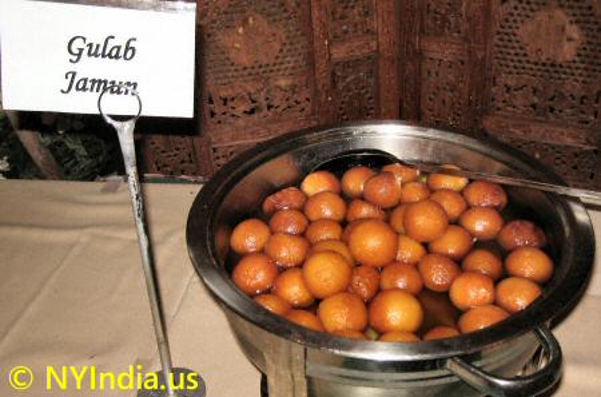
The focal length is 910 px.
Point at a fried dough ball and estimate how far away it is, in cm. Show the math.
Location: (395, 312)
Endpoints: (369, 309), (422, 314)
Apparent span = √((422 − 369)² + (314 − 309)²) = 53 px
Real span ≈ 4.5 cm
Distance from the camera = focal length × real span / apparent span = 910 × 4.5 / 53 = 77.3 cm
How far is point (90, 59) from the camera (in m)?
0.70
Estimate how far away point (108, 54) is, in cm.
69.3
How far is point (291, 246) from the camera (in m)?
0.84
